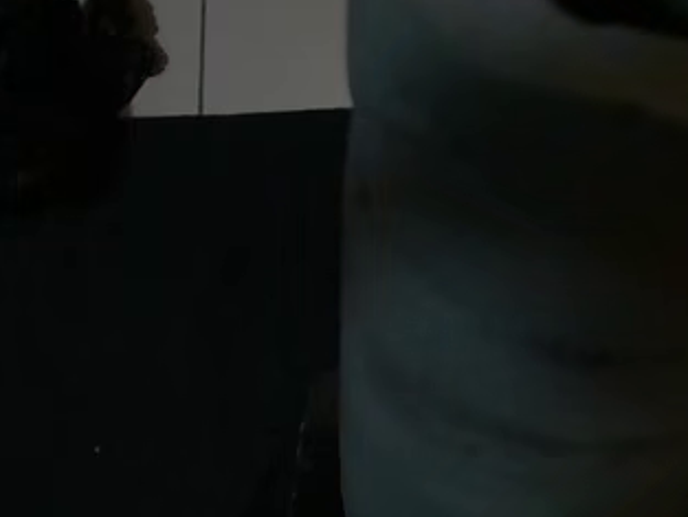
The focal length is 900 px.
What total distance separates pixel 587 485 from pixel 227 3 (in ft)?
2.586

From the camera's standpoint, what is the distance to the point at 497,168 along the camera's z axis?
0.046m

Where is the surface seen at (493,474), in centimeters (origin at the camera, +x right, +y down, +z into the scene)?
(0.9, 1.3, 5.2)

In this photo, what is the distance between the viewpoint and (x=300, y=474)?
2.75 inches

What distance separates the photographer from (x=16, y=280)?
85.3 centimetres

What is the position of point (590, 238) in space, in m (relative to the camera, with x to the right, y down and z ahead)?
(0.013, -0.001, 0.046)

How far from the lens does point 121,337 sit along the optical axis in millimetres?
807

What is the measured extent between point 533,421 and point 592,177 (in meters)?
0.016

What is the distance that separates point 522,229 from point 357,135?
0.013 metres

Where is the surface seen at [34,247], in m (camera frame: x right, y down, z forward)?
(-0.285, -0.010, 0.850)

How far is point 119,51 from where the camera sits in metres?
0.805

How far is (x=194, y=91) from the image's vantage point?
79.9cm

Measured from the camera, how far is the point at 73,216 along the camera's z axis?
2.746ft

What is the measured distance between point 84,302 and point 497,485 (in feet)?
2.656

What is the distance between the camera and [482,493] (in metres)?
0.053

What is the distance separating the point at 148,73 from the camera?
2.680 feet
